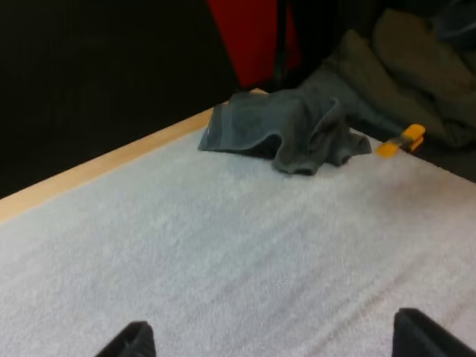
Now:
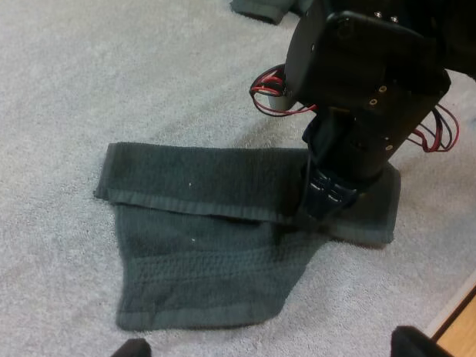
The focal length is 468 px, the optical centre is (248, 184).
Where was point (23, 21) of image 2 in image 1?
[95, 206]
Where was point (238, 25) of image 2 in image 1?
[280, 181]
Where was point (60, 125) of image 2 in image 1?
[130, 297]
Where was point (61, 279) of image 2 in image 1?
out of view
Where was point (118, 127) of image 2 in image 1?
[181, 292]
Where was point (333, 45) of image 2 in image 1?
moved
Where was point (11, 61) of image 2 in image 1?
[86, 244]
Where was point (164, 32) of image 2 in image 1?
[215, 198]
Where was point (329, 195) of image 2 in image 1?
moved
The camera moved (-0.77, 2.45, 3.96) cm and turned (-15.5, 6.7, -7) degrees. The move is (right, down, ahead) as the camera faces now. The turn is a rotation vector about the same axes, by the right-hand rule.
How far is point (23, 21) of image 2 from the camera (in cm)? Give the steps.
Same point in image 1: (95, 206)
Lens distortion: small
Without the rotation = (95, 206) rotated by (15.5, -6.7, 7) degrees = (32, 51)
Shift in y = 51 - 21 = 30 px
Pixels from centre = 51 - 184 = -133 px
Depth = (focal length * move down - pixels from centre * move ahead) / shift = (468 * 2.45 - (-133) * 3.96) / 30 = (1146.6 - (-526.68)) / 30 = 1673.28 / 30 = 55.8 cm
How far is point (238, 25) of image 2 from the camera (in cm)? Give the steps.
Same point in image 1: (280, 181)
Lens distortion: small
Without the rotation = (280, 181) rotated by (15.5, -6.7, 7) degrees = (233, 52)
Shift in y = 52 - 25 = 27 px
Pixels from centre = 52 - 184 = -132 px
Depth = (focal length * move down - pixels from centre * move ahead) / shift = (468 * 2.45 - (-132) * 3.96) / 27 = (1146.6 - (-522.72)) / 27 = 1669.32 / 27 = 61.8 cm
